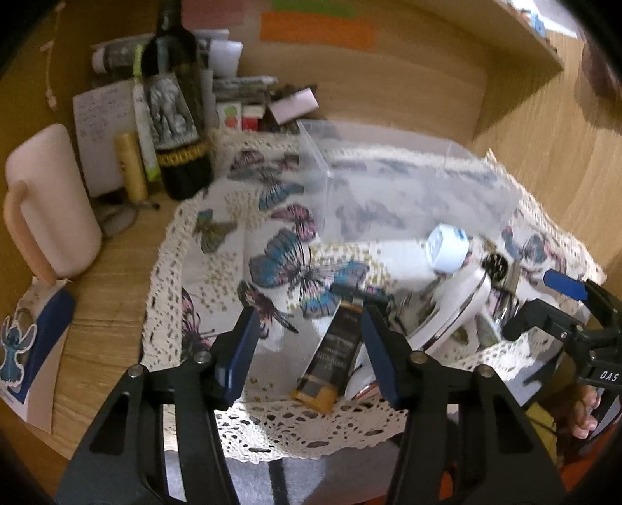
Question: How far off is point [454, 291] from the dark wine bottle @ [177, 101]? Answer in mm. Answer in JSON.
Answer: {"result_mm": 304}

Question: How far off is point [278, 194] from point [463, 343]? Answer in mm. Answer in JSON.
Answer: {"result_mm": 235}

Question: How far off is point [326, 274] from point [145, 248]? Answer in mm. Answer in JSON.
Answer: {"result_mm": 182}

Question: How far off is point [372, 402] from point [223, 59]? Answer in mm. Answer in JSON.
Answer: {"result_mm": 372}

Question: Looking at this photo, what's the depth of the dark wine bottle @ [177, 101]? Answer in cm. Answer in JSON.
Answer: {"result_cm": 18.2}

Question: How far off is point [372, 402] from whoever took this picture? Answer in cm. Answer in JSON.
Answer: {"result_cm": 11.6}

